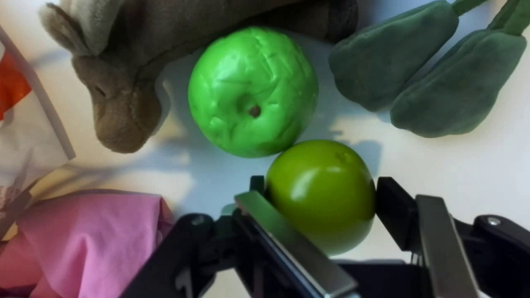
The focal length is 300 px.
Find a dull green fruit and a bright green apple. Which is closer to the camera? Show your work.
Dull green fruit: pixel (321, 194), depth ≈ 14.5 cm
Bright green apple: pixel (252, 88), depth ≈ 16.7 cm
Depths: 14.5 < 16.7
Closer to the camera: dull green fruit
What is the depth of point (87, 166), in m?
0.24
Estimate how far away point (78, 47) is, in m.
0.16
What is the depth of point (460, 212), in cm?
27.0
